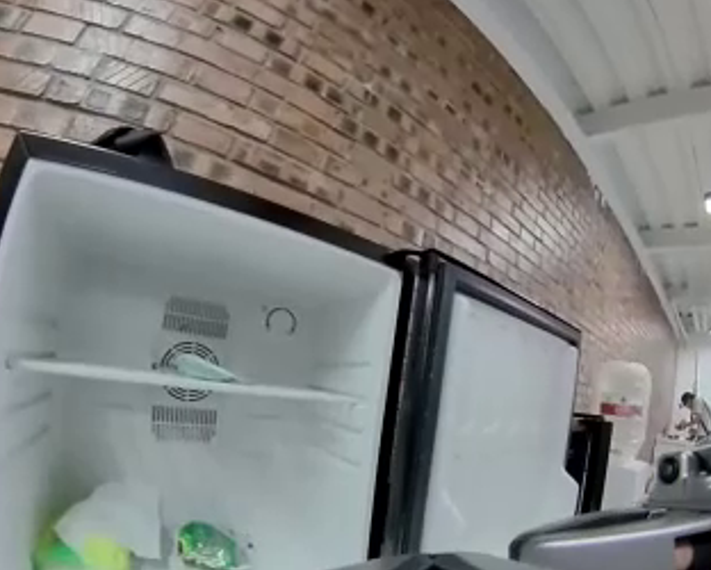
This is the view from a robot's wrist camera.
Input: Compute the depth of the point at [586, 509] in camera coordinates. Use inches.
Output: 26.6 in or so.
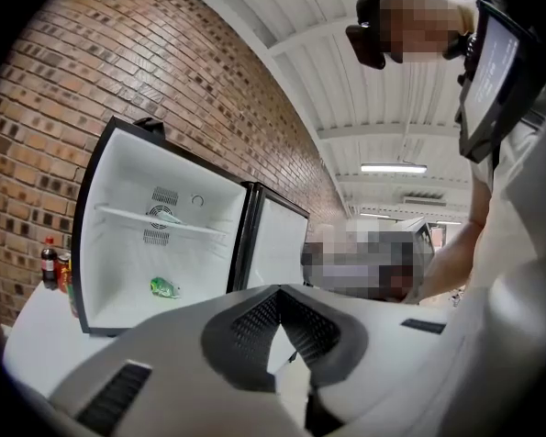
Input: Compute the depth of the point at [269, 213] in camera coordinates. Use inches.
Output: 18.0 in or so.
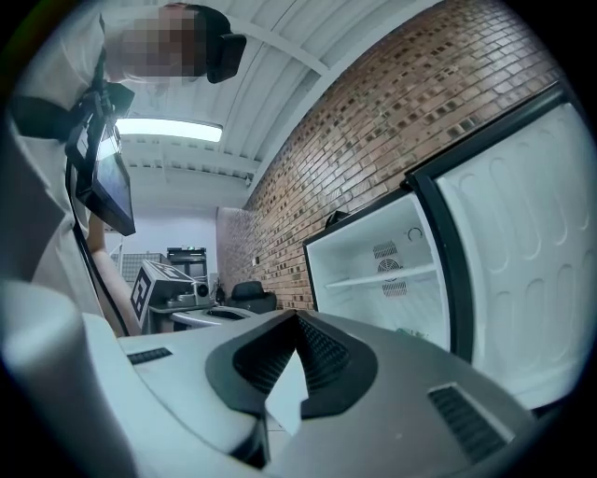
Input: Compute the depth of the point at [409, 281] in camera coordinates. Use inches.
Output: 15.1 in or so.
